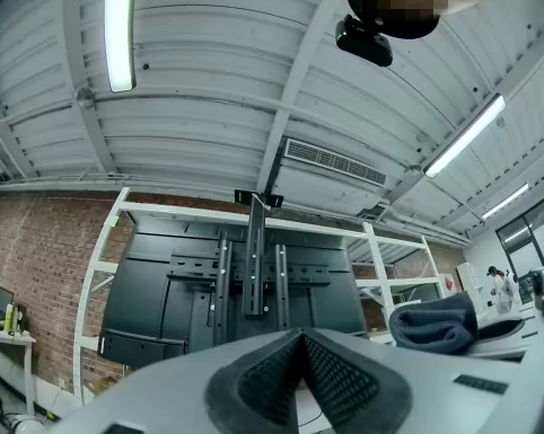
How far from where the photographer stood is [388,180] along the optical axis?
1974 millimetres

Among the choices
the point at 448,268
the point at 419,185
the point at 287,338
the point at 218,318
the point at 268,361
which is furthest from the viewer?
the point at 448,268

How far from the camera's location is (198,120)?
1565mm

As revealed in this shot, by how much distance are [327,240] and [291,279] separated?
386 mm

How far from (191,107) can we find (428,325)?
1.988 m

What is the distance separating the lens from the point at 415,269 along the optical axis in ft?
5.039

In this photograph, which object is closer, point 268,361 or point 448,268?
point 268,361

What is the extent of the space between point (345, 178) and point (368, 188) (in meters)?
0.345

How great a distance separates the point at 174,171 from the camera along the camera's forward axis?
6.622 feet

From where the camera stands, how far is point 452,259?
8.011ft

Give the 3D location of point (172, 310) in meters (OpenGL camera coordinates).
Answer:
(-0.400, -0.345, -0.562)

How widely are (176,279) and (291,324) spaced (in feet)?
1.587

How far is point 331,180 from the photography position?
1726mm

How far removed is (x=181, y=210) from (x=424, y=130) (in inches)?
94.99

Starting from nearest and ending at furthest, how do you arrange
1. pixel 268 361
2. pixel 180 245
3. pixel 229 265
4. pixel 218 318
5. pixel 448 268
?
pixel 268 361 → pixel 218 318 → pixel 229 265 → pixel 180 245 → pixel 448 268

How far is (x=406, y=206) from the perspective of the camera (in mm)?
2281

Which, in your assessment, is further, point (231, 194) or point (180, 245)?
point (231, 194)

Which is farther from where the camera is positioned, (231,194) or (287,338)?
(231,194)

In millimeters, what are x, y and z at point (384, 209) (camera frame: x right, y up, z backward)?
(1481, 147, -1980)

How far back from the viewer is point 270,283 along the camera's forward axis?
0.623 m

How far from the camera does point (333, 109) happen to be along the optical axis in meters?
1.426

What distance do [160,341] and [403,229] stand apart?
2974 mm

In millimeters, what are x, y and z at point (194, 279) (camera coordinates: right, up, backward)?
(-294, -222, -590)
